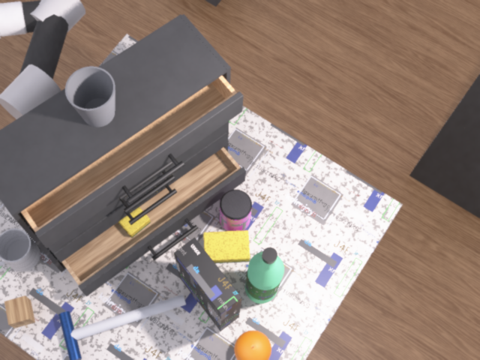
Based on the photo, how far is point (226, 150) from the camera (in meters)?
1.76

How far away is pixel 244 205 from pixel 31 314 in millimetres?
538

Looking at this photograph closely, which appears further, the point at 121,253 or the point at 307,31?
the point at 307,31

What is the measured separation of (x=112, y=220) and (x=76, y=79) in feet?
1.34

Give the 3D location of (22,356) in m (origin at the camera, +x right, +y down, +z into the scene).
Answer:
(-0.766, 0.621, 2.515)

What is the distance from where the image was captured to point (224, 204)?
1.62 meters

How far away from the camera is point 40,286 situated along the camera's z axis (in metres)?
1.66

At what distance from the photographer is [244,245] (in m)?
1.67

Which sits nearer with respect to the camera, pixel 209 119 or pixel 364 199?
pixel 209 119

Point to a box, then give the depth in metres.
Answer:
(208, 284), 1.440 metres

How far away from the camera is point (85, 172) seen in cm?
138.6

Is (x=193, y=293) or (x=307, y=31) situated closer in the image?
(x=193, y=293)

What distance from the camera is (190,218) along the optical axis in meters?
1.69

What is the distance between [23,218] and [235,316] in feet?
1.72

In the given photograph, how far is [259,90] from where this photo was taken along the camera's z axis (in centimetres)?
291.4

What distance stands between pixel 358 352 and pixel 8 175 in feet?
5.37

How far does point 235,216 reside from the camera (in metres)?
1.61

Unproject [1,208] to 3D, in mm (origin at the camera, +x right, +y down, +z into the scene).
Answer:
(-572, 69, 1720)

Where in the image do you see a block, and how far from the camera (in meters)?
(19, 312), 1.583 meters
